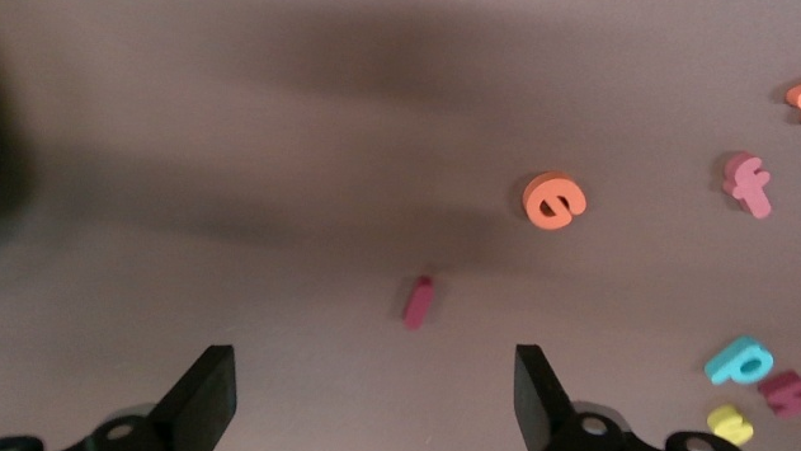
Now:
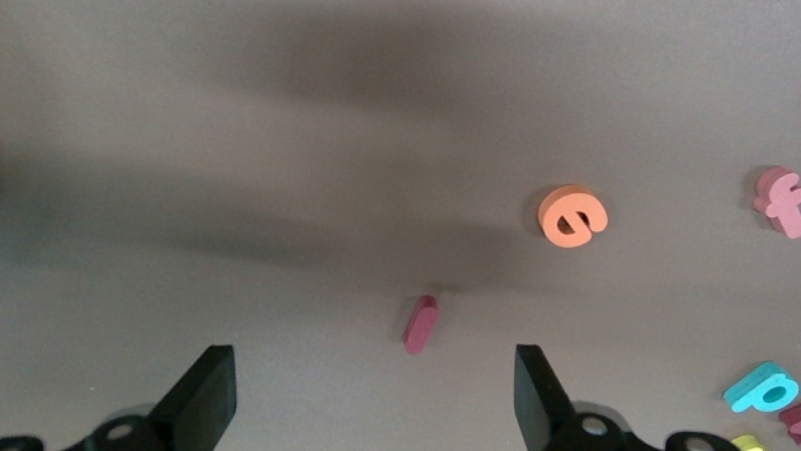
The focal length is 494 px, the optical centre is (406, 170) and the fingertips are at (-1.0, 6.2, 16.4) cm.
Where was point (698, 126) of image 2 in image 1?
[667, 115]
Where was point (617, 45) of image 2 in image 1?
[589, 43]
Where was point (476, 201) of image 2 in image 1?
[467, 187]
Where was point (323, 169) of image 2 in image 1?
[327, 160]
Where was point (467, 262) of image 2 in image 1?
[459, 244]
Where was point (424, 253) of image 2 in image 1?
[420, 236]
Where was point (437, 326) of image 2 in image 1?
[433, 304]
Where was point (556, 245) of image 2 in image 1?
[539, 227]
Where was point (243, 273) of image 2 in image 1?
[253, 258]
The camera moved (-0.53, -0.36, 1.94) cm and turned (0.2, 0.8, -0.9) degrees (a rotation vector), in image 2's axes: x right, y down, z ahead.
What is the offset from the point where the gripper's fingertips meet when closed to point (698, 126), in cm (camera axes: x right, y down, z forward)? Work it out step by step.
In image 1: (667, 115)
Lens distortion: small
Corrected for the turn = (667, 115) rotated by (-0.2, -0.8, 0.9) degrees = (659, 121)
Disparity in x = 659 - 698 = -39 px
Pixels from centre = 659 - 406 = 253 px
Depth = (focal length · move right - pixels from centre · move ahead) / disparity = (494 · (-0.53) - 253 · 1.94) / (-39) = (-261.82 - 490.82) / (-39) = -752.64 / (-39) = 19.3 cm
Right of the camera ≈ 11.6 cm
Down from the camera ≈ -1.7 cm
Offset = (right, down, depth) - fingertips = (11.6, -1.7, 19.3) - (-1.0, 6.2, 16.4) = (12.6, -7.9, 2.9) cm
If I closed now, would that point be between the fingertips? no
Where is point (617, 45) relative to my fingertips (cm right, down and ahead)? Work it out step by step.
In image 1: (589, 43)
Lens distortion: small
Corrected for the turn = (589, 43) rotated by (-0.2, -0.8, 0.9) degrees = (583, 48)
Disparity in x = 583 - 617 = -34 px
Pixels from centre = 583 - 406 = 177 px
Depth = (focal length · move right - pixels from centre · move ahead) / disparity = (494 · (-0.53) - 177 · 1.94) / (-34) = (-261.82 - 343.38) / (-34) = -605.2 / (-34) = 17.8 cm
Right of the camera = (x - centre x) · depth / focal length = (617 - 406) · 17.8 / 494 = 7.6 cm
Down from the camera = (y - centre y) · depth / focal length = (45 - 170) · 17.8 / 494 = -4.5 cm
Offset = (right, down, depth) - fingertips = (7.6, -4.5, 17.8) - (-1.0, 6.2, 16.4) = (8.6, -10.7, 1.4) cm
If I closed now, would that point be between the fingertips? no
